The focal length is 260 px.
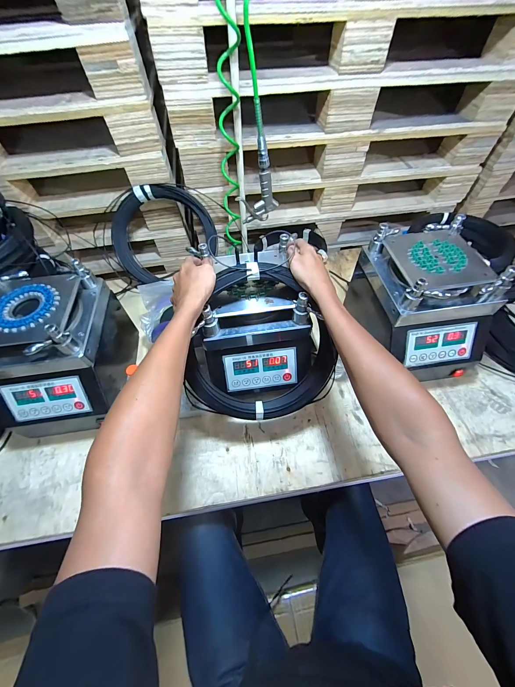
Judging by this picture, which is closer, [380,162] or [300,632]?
[300,632]

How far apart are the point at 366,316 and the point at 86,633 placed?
2.199 feet

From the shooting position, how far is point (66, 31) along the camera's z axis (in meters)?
0.571

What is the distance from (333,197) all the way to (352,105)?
0.792 ft

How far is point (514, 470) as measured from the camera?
1.185 meters

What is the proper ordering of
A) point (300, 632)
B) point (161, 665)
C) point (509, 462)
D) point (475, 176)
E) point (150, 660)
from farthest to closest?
point (509, 462), point (475, 176), point (300, 632), point (161, 665), point (150, 660)

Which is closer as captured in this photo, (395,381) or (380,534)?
(395,381)

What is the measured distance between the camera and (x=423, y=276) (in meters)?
0.520

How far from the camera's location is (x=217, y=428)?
0.637 m

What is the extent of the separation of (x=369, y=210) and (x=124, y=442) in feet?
3.597

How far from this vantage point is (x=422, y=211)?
1025 mm

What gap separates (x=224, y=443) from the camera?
0.617 m

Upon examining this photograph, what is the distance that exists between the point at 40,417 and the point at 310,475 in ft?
1.896

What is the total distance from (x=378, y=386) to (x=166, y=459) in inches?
10.13

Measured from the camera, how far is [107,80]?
627 mm

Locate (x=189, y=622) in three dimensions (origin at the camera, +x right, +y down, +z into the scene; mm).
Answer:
(-129, 530, 503)

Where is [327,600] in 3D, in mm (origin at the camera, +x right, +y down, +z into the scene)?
(132, 490, 504)

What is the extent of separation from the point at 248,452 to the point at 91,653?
1.520ft

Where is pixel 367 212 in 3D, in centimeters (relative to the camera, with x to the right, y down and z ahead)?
(41.4, -49.3, 99.4)

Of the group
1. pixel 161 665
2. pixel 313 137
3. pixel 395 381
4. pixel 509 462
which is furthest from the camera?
pixel 509 462

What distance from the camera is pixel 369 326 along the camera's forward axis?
656 millimetres

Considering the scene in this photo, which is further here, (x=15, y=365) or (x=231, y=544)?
(x=231, y=544)

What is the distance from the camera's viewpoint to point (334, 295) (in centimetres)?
43.1
